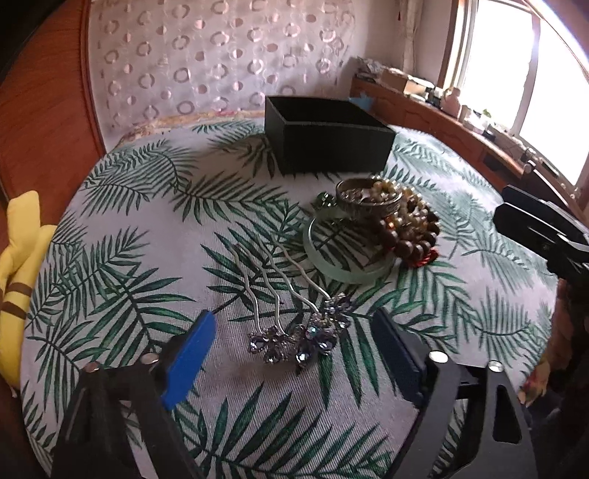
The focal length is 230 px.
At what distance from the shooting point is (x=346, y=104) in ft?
0.914

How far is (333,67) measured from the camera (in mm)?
1590

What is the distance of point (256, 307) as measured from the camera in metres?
0.132

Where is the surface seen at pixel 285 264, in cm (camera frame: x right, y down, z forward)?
(-0.6, 0.9, 15.5)

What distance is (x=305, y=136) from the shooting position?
19.3 cm

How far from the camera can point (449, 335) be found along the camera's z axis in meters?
0.126

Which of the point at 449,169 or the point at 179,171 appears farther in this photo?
the point at 449,169

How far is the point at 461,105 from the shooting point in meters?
1.020

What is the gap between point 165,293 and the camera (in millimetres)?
130

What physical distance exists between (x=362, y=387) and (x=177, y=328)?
0.112 metres

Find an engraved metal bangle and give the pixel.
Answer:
[368,200]

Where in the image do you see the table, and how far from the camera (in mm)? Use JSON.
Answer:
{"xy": [459, 332], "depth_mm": 127}

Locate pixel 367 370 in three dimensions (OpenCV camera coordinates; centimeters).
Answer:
(4.2, 6.8, 11.2)

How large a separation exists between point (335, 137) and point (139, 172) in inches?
9.13

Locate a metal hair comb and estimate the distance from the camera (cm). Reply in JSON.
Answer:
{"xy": [319, 331], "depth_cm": 11.3}

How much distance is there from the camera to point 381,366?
11.3cm

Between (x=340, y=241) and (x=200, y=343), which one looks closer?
(x=200, y=343)

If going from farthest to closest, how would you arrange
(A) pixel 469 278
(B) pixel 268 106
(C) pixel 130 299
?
(B) pixel 268 106 > (A) pixel 469 278 > (C) pixel 130 299

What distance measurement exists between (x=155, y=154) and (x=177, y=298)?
0.232m

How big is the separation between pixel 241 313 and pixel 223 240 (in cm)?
6.0
